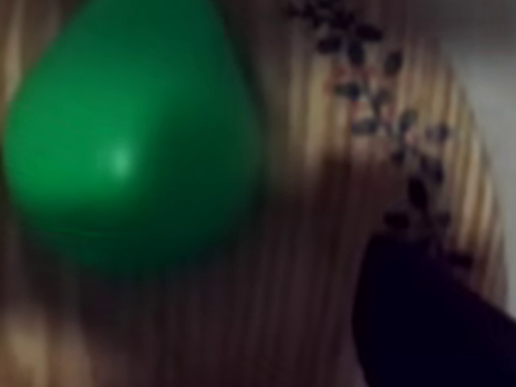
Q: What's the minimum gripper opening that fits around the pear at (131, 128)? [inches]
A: roughly 2.5 inches
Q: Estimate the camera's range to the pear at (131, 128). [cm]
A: The pear at (131, 128) sits about 18.1 centimetres away.
